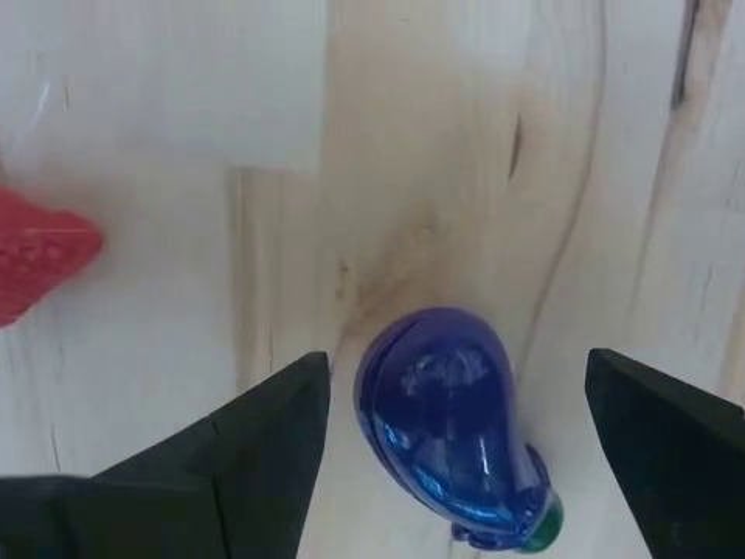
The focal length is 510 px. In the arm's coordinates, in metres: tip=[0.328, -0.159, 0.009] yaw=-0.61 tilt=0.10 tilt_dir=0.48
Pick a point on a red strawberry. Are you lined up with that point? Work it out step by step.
Red strawberry: pixel (0, 249)
Where the gripper would land: (460, 368)
Error right in the picture ≈ -0.090 m
Error up in the picture ≈ 0.027 m
Picture right, in the arm's axes = (cos(yaw), sin(yaw)) = (cos(-0.61), sin(-0.61)) = (0.820, -0.573)
Picture up, in the arm's axes = (-sin(yaw), cos(yaw)) = (0.573, 0.820)
Move = error right × picture right + error up × picture up = -0.090 × (0.820, -0.573) + 0.027 × (0.573, 0.820) = (-0.058, 0.074) m
Goal = tip + move = (0.328, -0.159) + (-0.058, 0.074) = (0.270, -0.085) m
Length of the move = √((-0.058)² + 0.074²) = 0.094 m
Lined up (within 0.02 m)? 0.094 ≥ 0.02, so no
